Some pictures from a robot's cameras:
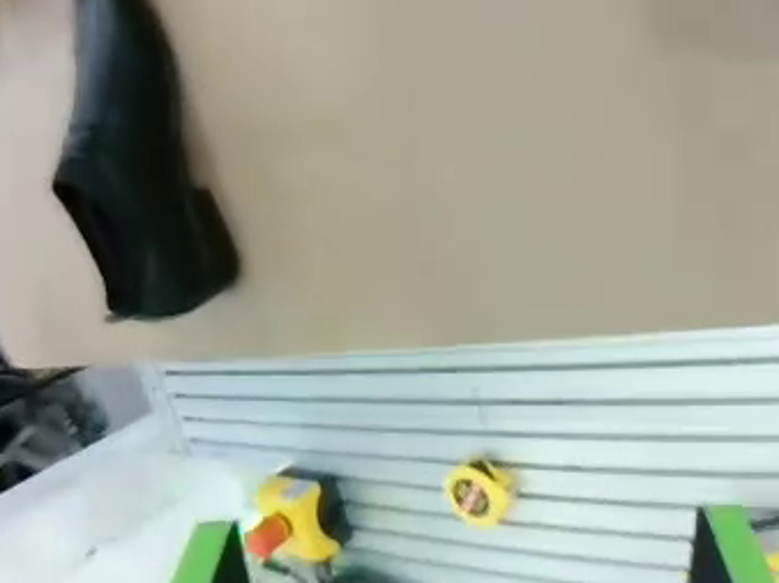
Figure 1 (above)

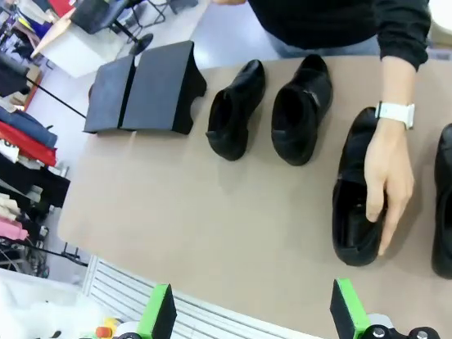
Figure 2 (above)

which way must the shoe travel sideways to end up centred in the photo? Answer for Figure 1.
right
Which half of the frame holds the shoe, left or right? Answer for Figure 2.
right
